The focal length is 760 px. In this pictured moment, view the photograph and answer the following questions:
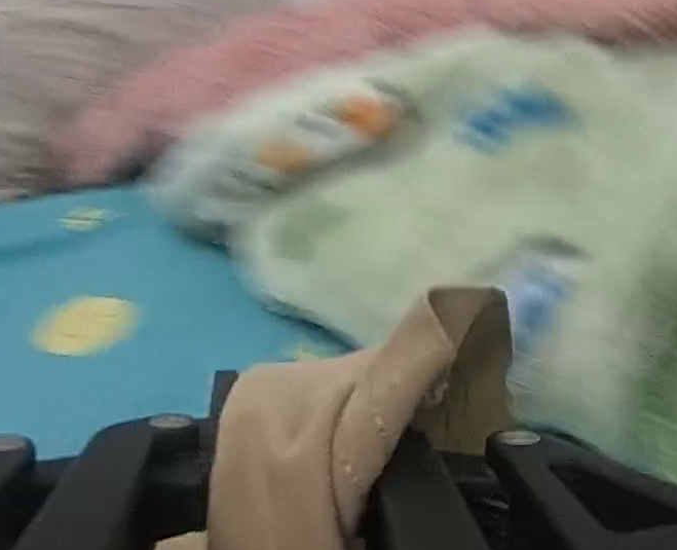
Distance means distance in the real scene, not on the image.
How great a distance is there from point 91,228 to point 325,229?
29.0 cm

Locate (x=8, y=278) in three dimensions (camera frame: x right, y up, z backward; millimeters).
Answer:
(-264, -5, -576)

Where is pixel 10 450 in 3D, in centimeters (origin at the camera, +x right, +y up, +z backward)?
(-3.8, -2.2, -8.3)

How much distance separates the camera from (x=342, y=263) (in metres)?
0.394

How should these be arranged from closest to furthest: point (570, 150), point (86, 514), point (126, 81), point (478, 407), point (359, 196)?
point (86, 514) → point (478, 407) → point (570, 150) → point (359, 196) → point (126, 81)

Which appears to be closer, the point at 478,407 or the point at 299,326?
the point at 478,407

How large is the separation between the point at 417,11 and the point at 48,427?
36.1 centimetres

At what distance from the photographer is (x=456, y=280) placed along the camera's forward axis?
34.5cm

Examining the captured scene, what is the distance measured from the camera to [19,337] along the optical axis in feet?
1.642

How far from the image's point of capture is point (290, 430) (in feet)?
0.301

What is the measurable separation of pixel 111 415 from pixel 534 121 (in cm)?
27.5

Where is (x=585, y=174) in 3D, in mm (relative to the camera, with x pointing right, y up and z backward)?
(112, 44, -332)

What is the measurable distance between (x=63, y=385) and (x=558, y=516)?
0.416 meters

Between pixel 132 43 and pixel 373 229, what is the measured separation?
0.492 m

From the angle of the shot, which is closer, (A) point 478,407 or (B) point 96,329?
(A) point 478,407

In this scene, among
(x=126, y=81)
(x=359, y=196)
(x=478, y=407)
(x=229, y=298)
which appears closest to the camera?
(x=478, y=407)

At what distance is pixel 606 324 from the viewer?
0.274 metres

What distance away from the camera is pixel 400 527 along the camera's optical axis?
0.242 ft

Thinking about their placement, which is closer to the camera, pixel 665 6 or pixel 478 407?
pixel 478 407

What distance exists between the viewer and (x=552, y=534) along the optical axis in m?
0.073

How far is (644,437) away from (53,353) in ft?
1.215

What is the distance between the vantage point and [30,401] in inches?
16.81

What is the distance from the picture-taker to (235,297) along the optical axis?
0.484m
